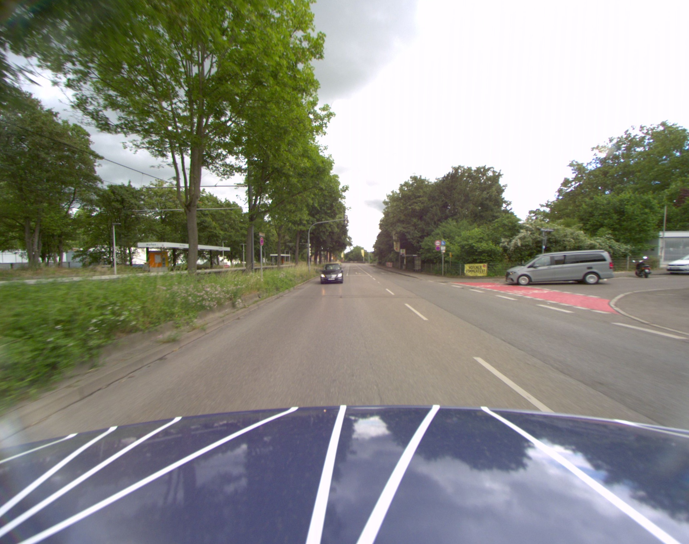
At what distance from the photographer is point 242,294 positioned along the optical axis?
1040 centimetres

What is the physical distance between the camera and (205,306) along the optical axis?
737 centimetres

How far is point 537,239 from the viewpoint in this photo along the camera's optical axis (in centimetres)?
2070

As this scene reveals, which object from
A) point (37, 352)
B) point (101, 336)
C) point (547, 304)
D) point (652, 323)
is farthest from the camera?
point (547, 304)

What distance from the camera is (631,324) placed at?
788 cm

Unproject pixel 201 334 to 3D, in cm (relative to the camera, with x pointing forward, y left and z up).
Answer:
(625, 323, -140)

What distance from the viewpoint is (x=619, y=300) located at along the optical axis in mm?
11489

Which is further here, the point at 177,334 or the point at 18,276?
the point at 18,276

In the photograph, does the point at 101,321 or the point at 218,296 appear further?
the point at 218,296

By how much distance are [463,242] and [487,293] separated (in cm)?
1119

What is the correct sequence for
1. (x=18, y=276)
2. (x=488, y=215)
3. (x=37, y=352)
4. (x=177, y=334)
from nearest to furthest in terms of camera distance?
1. (x=37, y=352)
2. (x=177, y=334)
3. (x=18, y=276)
4. (x=488, y=215)

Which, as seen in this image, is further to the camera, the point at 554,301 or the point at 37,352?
the point at 554,301

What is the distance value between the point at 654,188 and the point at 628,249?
31.6 m

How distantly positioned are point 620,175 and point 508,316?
184 feet

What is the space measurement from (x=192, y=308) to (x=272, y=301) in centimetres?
523

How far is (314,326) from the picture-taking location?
7652mm

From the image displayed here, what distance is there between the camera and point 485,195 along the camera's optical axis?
34880mm

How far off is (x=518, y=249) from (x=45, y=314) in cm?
2501

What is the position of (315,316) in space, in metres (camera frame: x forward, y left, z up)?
(9.08, 0.95, -1.45)

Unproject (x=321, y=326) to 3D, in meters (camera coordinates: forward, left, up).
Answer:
(7.54, 0.62, -1.49)

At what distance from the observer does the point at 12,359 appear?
3337mm

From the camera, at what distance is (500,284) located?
19913 mm

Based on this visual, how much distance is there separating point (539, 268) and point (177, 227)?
1523 inches
